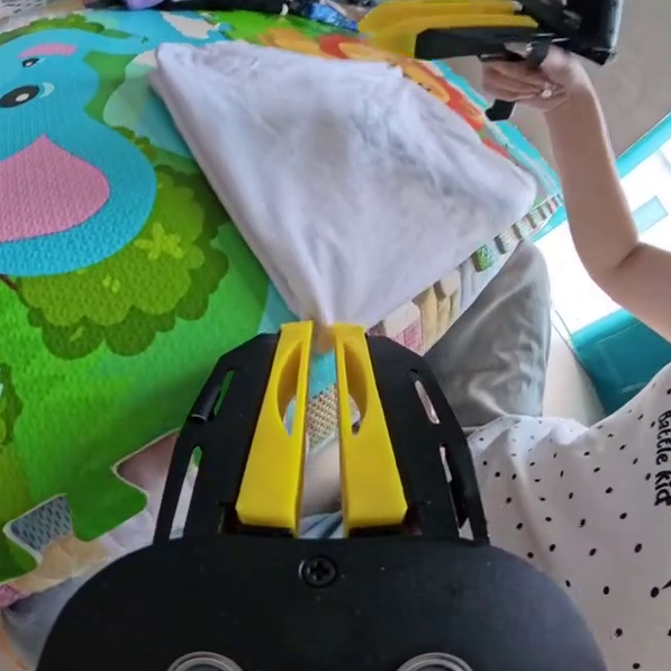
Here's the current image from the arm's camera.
The distance between the lens and the spot at [237, 157] is 20.1 centimetres.
Looking through the camera, the spot at [402, 150] is about 28.8 centimetres away.
In this image, the depth of the spot at [150, 220] is roughly 17.5 centimetres.
A straight line from the spot at [402, 150] to the spot at [141, 346] would be 29.9 centimetres long.
The spot at [437, 469] and the spot at [141, 346] differ in depth, and the closer of them is the spot at [437, 469].
In the depth comparison of the spot at [192, 269] and the spot at [469, 562], the closer one is the spot at [469, 562].
The real-world distance between the spot at [237, 157] and the spot at [437, 469] is approximately 22.9 centimetres.
Measured in 3D, the distance from the spot at [469, 562] to the spot at [192, 269] is 19.1 centimetres.
